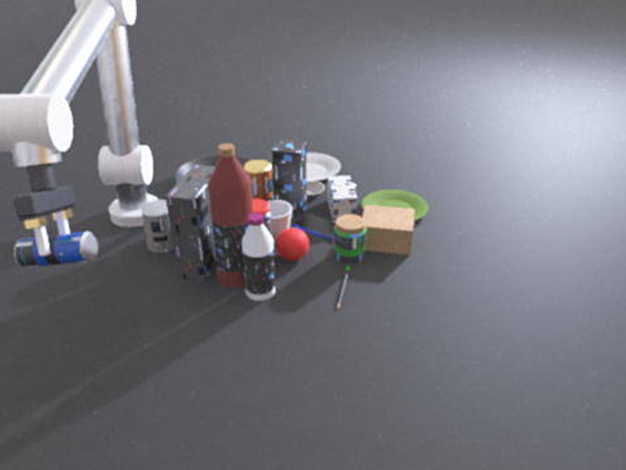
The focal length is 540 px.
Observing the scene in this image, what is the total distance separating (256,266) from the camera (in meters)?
1.10

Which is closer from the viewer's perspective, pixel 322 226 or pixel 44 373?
pixel 44 373

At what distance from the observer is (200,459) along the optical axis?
830 mm

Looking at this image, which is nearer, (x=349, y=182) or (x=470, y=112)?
(x=349, y=182)

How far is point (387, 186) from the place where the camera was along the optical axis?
1576 mm

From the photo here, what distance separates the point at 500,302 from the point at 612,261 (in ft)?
1.09

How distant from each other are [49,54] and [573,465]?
1.13m

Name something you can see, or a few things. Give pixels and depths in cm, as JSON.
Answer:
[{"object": "bottle", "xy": [230, 214], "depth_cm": 108.3}, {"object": "can", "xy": [260, 178], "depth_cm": 142.8}, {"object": "phone", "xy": [316, 226], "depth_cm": 137.6}]

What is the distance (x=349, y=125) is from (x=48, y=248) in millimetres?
1270

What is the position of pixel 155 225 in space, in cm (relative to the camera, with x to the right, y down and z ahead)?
(-36.1, -2.2, 124.2)

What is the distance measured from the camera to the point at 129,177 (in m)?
1.33

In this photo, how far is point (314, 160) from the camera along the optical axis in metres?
1.71

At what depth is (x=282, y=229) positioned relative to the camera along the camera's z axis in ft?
4.28

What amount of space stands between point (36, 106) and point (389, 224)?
2.511 ft

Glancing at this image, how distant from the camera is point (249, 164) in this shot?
1448 mm

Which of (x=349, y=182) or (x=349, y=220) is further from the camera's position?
(x=349, y=182)

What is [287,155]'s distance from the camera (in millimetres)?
1342

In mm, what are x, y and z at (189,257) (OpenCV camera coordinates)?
(-267, 48, 1171)
